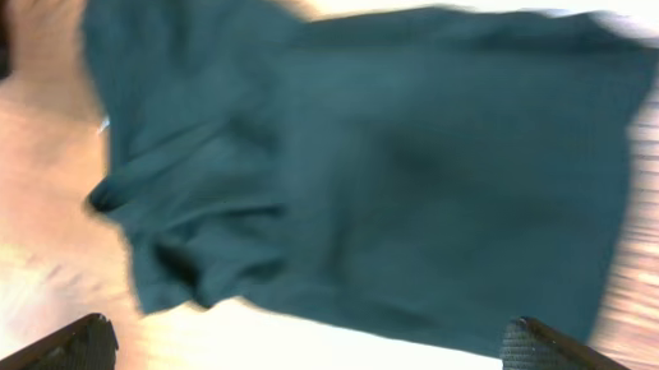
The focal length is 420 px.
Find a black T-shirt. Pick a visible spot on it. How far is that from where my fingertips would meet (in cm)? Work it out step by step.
Where the fingertips would meet: pixel (307, 337), depth ~ 9.5 cm
Black T-shirt: pixel (367, 179), depth ~ 29.1 cm
Ahead = object depth - fingertip depth = 29.1 - 9.5 = 19.6 cm
Right of the fingertips ~ 4.2 cm
Down from the fingertips ~ -3.9 cm
Straight-line distance = sqrt(ahead**2 + right**2 + down**2) = sqrt(19.6**2 + 4.2**2 + (-3.9)**2) = 20.4 cm
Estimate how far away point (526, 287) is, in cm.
26.7
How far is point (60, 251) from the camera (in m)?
0.435
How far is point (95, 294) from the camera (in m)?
0.430
